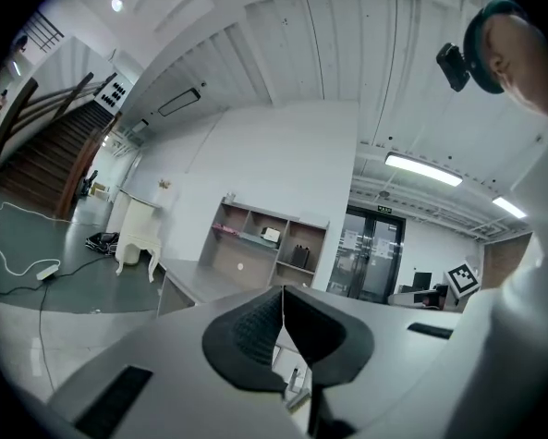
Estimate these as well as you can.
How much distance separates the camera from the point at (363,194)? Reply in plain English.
Seen from the camera, the point at (363,194) lies at a depth of 305.9 centimeters.
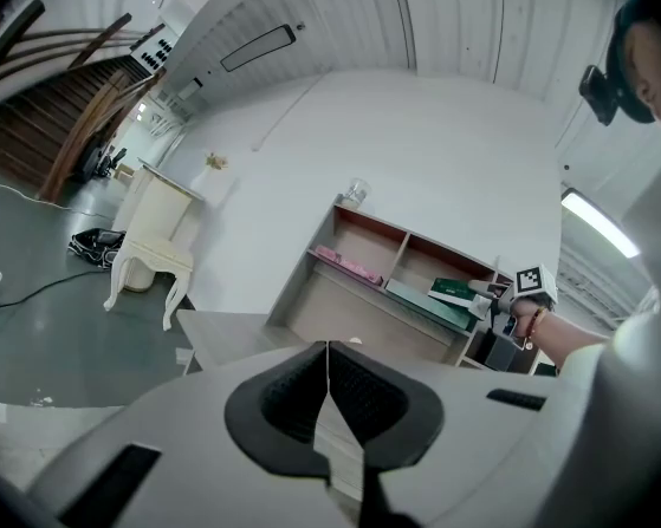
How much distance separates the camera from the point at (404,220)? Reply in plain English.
Seen from the camera, the point at (404,220) lies at a depth of 70.5 centimeters.
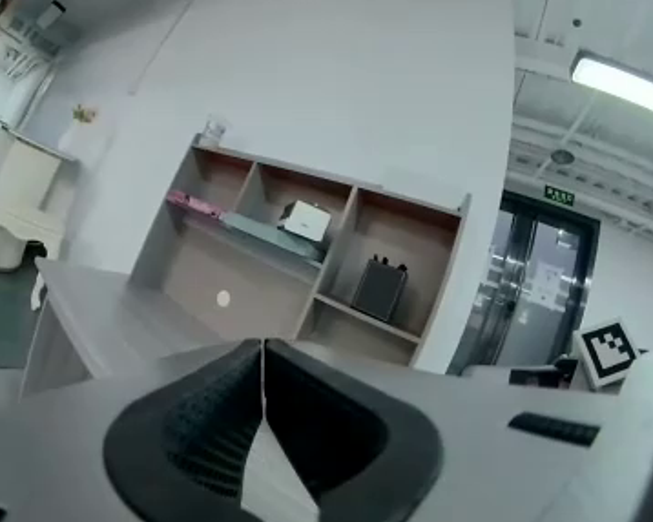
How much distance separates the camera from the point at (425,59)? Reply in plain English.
Seen from the camera, the point at (425,59) lies at a depth of 79.1 centimeters.
